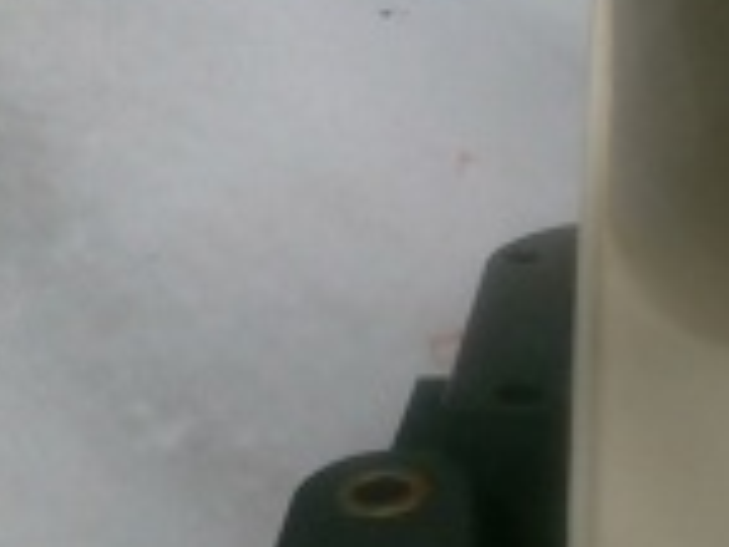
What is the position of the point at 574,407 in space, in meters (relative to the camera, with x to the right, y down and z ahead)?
(0.015, 0.010, 0.079)

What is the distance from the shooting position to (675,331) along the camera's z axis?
3.19 inches

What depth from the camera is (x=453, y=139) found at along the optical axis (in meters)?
0.238

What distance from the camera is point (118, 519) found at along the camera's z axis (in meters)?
0.197

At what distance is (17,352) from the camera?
0.220 m

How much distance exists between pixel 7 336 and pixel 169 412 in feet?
0.118

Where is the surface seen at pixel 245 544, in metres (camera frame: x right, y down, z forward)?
(-0.018, 0.045, 0.191)

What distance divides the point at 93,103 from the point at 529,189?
0.096 metres

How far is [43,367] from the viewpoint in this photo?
0.217 metres

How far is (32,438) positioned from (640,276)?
149mm

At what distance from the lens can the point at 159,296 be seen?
22.3 cm

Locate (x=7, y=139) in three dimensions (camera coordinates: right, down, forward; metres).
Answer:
(-0.071, -0.028, 0.252)

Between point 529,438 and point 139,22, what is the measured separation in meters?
0.210

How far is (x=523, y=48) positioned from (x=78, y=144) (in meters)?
0.097

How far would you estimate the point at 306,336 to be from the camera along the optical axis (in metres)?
0.213

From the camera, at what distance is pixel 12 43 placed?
0.269 meters

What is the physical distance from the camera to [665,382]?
7.9 centimetres
